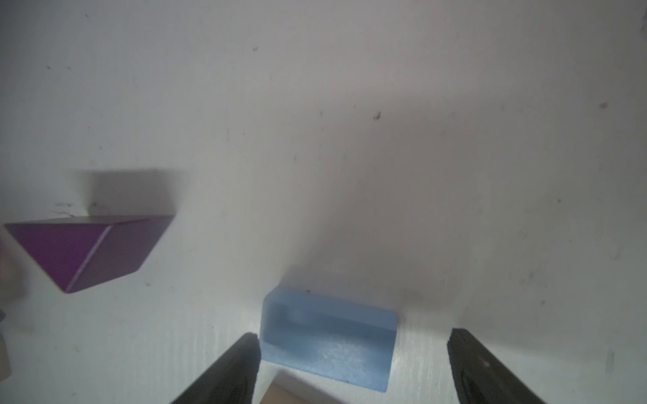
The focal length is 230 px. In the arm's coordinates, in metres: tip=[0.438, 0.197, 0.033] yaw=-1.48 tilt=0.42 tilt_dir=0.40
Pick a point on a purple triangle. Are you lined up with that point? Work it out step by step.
Purple triangle: pixel (83, 251)
Spot straight below the gripper: (339, 336)
Gap right in the image ≈ -0.100 m
Gap up in the image ≈ 0.033 m
Image right, in the arm's axes = (cos(yaw), sin(yaw)) = (cos(-1.48), sin(-1.48)) = (0.091, -0.996)
Image up, in the arm's axes = (-sin(yaw), cos(yaw)) = (0.996, 0.091)
Move = gap right × image right + gap up × image up = -0.100 × (0.091, -0.996) + 0.033 × (0.996, 0.091) = (0.024, 0.103) m
Target = tip + move = (0.438, 0.197) + (0.024, 0.103) = (0.462, 0.300) m
Distance to move = √(0.024² + 0.103²) = 0.106 m
Lined up (within 0.02 m)? 0.106 ≥ 0.02, so no
